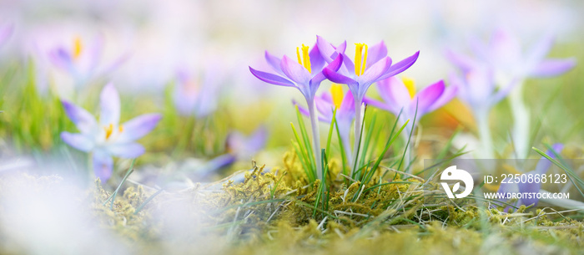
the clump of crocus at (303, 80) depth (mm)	422
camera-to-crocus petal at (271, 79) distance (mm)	420
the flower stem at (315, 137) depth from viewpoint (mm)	443
